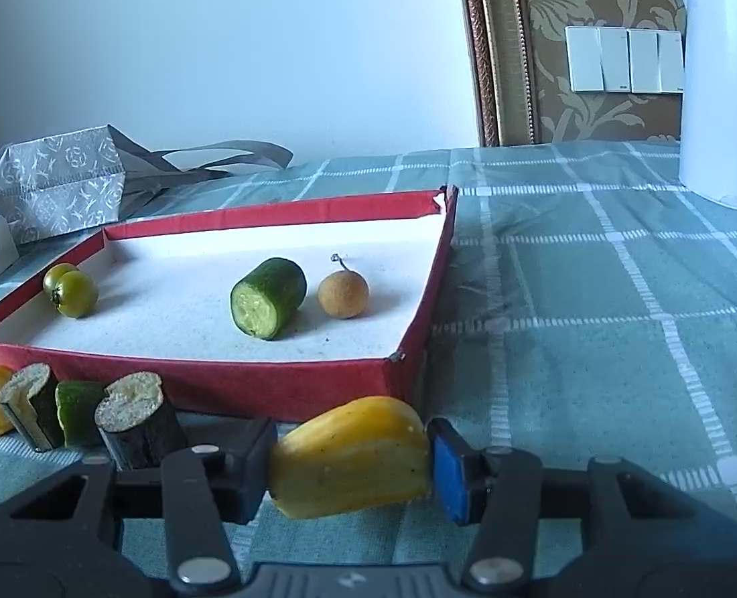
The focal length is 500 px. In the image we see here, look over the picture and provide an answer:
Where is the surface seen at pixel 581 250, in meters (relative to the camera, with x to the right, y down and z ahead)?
(0.139, -0.032, 0.305)

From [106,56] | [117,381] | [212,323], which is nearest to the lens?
[117,381]

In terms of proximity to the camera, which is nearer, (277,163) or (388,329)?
(388,329)

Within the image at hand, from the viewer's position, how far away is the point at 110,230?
412mm

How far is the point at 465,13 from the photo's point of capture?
21.49 inches

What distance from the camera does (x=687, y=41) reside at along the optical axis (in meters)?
0.341

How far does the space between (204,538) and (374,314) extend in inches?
8.30

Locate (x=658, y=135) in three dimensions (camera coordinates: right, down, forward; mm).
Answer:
(406, -229, 586)

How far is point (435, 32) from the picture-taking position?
0.638 metres

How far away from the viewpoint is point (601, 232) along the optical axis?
32.3 cm

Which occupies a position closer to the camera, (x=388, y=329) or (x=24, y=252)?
(x=388, y=329)

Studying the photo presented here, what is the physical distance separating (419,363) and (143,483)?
0.145 meters

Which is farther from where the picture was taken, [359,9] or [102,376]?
[359,9]

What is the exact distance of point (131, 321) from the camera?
0.308 m

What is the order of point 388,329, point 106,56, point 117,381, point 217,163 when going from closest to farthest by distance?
point 117,381, point 388,329, point 217,163, point 106,56

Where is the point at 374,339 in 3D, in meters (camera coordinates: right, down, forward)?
(0.003, 0.020, 0.249)

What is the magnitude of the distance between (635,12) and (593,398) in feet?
1.931

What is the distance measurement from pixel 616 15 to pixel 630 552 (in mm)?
682

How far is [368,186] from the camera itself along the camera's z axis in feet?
1.603

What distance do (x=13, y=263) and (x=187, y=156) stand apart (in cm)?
26.7

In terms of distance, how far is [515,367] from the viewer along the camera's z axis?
0.708 ft

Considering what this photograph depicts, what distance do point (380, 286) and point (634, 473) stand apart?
0.225 m

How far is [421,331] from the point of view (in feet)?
0.682
